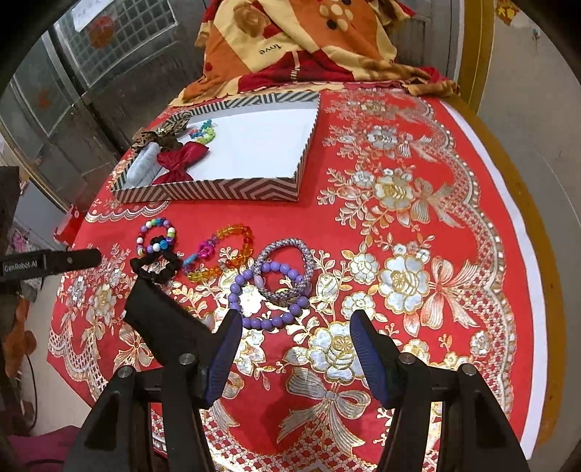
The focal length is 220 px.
<question>I'd like the distance from the camera to the surface at (x=365, y=195). Use a full sentence.</question>
<answer>The depth of the surface at (x=365, y=195) is 23.0 cm.</answer>
<question>I'd like the distance from the camera to the surface at (x=243, y=206). Use a full sentence.</question>
<answer>The depth of the surface at (x=243, y=206) is 24.8 cm.</answer>
<question>I'd like the distance from the camera to the surface at (x=269, y=251). Use a full sentence.</question>
<answer>The depth of the surface at (x=269, y=251) is 20.8 cm.</answer>
<question>I'd like the distance from the camera to the surface at (x=396, y=309). Use a full sentence.</question>
<answer>The depth of the surface at (x=396, y=309) is 17.2 cm.</answer>
<question>I'd like the distance from the camera to the surface at (x=138, y=312). Use a full sentence.</question>
<answer>The depth of the surface at (x=138, y=312) is 17.9 cm.</answer>
<question>I'd like the distance from the camera to the surface at (x=381, y=211). Use a full sentence.</question>
<answer>The depth of the surface at (x=381, y=211) is 21.8 cm.</answer>
<question>How much distance separates the camera from the surface at (x=170, y=200)? Use a full sentence.</question>
<answer>The surface at (x=170, y=200) is at a depth of 27.9 cm.</answer>
